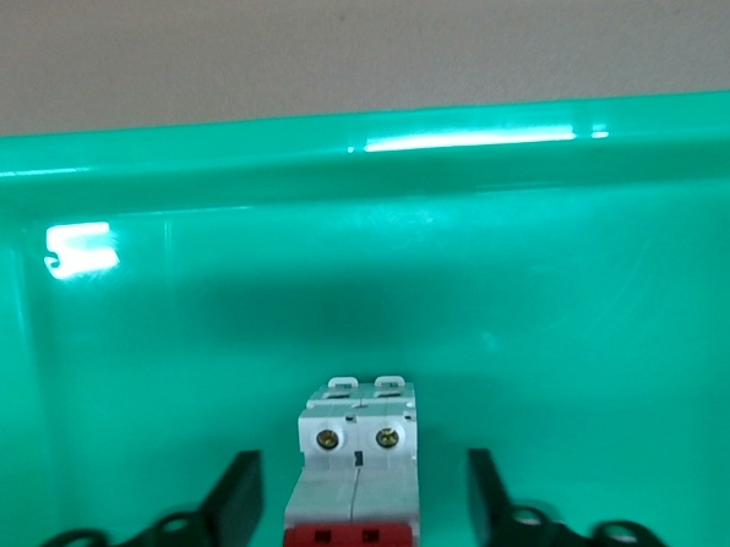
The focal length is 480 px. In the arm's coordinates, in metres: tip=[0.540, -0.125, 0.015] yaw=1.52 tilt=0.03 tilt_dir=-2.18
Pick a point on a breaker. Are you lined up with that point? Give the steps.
Breaker: at (357, 496)
Where the gripper would land: (363, 468)
Error right in the picture ≈ 0.002 m
Error up in the picture ≈ 0.008 m, after correcting for the viewing angle (in raw pixels, the point is below the landing spot)
Picture right, in the arm's axes = (cos(yaw), sin(yaw)) = (cos(1.52), sin(1.52)) = (0.051, 0.999)
Picture up, in the arm's axes = (-sin(yaw), cos(yaw)) = (-0.999, 0.051)
Move = error right · picture right + error up · picture up = 0.002 · (0.051, 0.999) + 0.008 · (-0.999, 0.051) = (-0.008, 0.002) m
Target = tip + move = (0.540, -0.125) + (-0.008, 0.002) = (0.532, -0.123) m
Length of the move = √((-0.008)² + 0.002²) = 0.008 m
Lined up (within 0.02 m)? 0.008 < 0.02, so yes
